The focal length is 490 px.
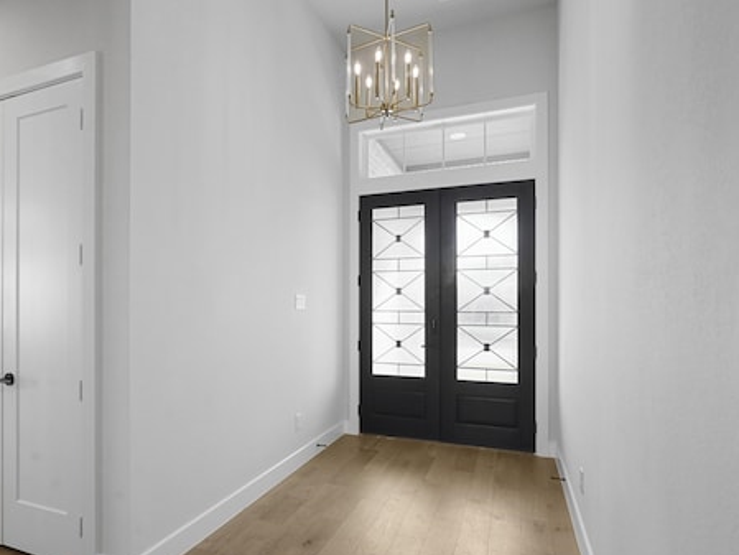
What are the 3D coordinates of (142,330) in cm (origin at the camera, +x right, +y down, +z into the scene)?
(-106, 24, 215)

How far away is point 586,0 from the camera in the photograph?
2620 millimetres

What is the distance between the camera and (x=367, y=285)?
480 cm

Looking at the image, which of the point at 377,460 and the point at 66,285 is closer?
the point at 66,285

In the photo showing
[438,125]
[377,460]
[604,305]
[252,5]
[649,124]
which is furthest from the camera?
[438,125]

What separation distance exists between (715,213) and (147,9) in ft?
7.79

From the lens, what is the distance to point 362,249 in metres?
4.83

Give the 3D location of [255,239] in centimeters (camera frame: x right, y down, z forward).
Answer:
(-77, -25, 320)

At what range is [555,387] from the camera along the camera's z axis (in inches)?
168

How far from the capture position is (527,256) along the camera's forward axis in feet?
14.5

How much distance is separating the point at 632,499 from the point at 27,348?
2703 millimetres

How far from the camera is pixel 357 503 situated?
122 inches

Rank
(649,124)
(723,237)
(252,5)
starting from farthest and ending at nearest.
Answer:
(252,5) > (649,124) > (723,237)

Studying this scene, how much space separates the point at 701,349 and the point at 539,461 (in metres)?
3.43

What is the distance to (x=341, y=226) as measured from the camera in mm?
4807

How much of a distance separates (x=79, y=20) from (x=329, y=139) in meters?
2.53

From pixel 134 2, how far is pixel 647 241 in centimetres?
225

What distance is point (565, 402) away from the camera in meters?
3.68

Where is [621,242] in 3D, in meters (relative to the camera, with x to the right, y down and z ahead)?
(0.84, -0.11, 1.79)

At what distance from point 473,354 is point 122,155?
132 inches

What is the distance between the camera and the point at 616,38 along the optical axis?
1.89 m

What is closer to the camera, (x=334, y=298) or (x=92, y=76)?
(x=92, y=76)

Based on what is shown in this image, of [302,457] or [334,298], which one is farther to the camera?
[334,298]
